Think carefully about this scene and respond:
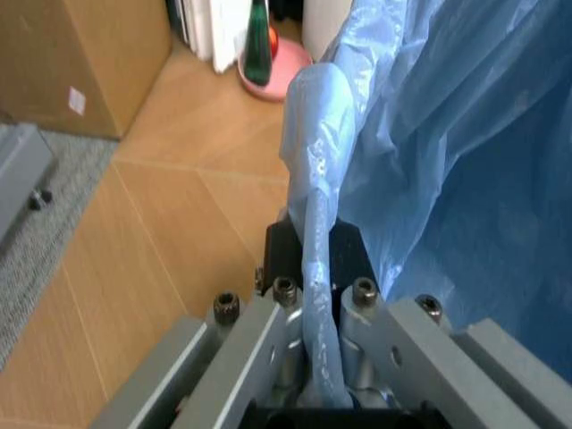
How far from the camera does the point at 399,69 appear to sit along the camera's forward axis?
171 mm

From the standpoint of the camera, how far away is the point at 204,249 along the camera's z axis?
54.7 centimetres

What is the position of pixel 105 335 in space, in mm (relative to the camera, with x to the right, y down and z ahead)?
(-290, 146, 463)

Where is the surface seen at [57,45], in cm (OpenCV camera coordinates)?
(-42.5, -23.9, 53.5)

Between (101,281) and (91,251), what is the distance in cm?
5.9

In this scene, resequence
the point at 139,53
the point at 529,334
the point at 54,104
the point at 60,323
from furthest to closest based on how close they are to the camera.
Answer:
the point at 139,53 > the point at 54,104 > the point at 60,323 > the point at 529,334

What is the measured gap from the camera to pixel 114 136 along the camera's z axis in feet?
2.169

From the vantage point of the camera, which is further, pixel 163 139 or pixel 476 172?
pixel 163 139

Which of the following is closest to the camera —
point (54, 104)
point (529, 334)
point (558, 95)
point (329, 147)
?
point (329, 147)

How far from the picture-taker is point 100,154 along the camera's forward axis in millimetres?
649

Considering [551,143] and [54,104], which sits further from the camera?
[54,104]

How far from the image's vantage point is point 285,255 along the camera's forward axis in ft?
0.370

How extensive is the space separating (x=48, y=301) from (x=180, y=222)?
0.234 m

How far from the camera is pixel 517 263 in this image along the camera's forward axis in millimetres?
199

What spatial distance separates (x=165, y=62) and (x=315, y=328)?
89.3cm

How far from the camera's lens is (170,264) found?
0.529 meters

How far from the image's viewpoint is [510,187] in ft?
0.629

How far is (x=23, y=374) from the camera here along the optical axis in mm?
430

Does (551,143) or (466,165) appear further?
(466,165)

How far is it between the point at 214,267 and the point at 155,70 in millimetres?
496

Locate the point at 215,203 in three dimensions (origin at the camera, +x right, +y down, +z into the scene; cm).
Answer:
(-14.3, -1.9, 60.0)

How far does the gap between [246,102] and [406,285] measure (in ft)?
2.022

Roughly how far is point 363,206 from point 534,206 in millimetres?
108
